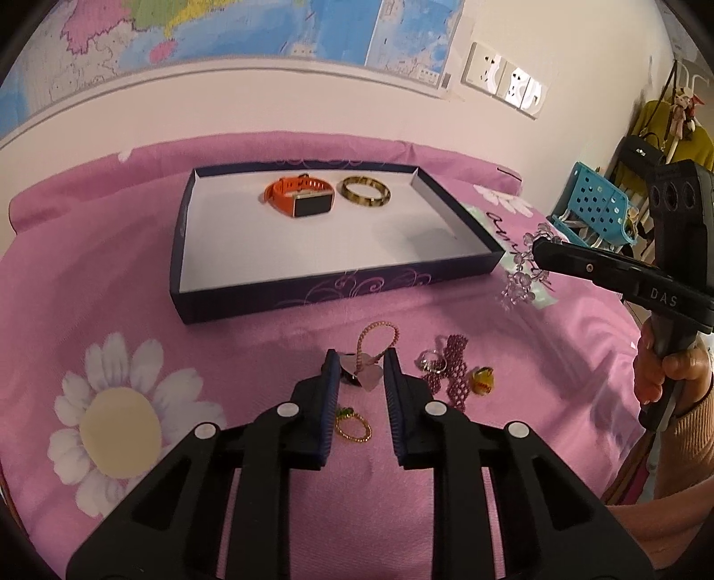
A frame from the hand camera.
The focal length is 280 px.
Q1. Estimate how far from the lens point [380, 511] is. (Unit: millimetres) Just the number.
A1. 109

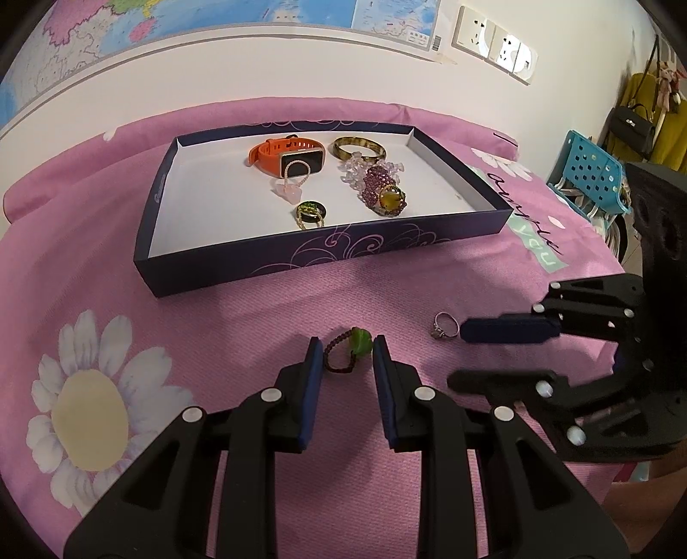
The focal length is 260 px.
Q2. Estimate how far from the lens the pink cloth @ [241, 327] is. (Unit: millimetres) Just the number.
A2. 129

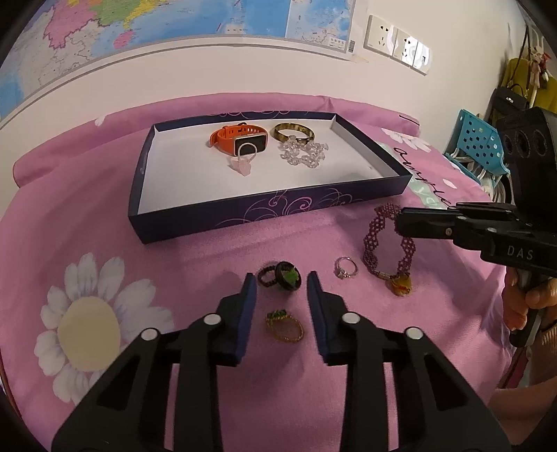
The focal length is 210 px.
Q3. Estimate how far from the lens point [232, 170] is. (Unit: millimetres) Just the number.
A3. 221

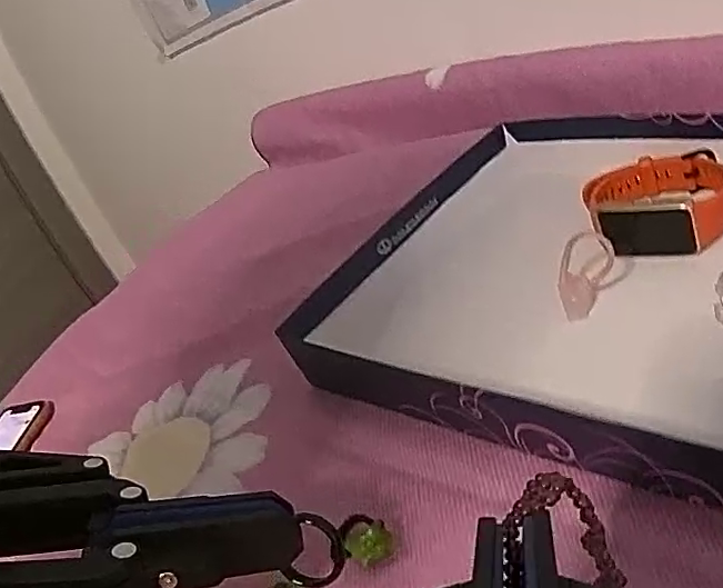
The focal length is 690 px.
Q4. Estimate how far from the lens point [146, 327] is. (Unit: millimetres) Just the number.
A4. 471

